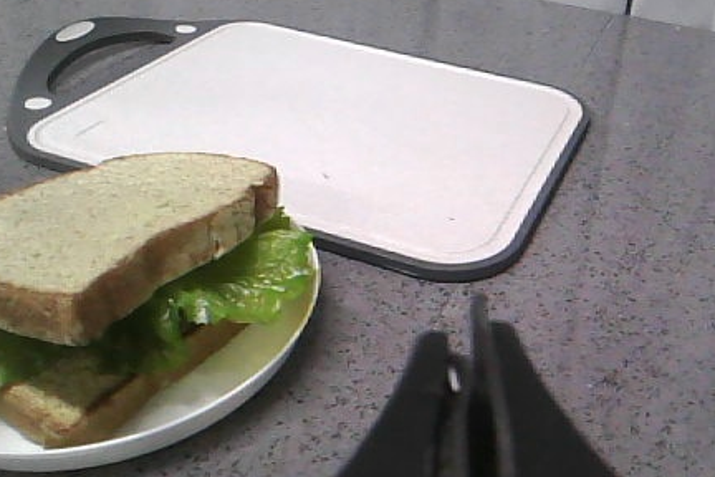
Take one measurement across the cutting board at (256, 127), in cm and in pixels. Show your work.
Actual size ≈ 35.9 cm
Endpoints: (21, 73), (548, 196)
Size in pixels = √((548 - 21)² + (196 - 73)²) = 541 px
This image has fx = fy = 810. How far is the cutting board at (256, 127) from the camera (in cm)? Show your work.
Depth = focal length × actual size / size in pixels = 810 × 35.9 / 541 = 53.8 cm
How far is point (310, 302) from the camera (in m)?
0.36
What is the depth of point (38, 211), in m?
0.34
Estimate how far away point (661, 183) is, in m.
0.51
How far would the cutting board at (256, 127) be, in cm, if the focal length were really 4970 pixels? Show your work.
Depth = focal length × actual size / size in pixels = 4970 × 35.9 / 541 = 329.8 cm
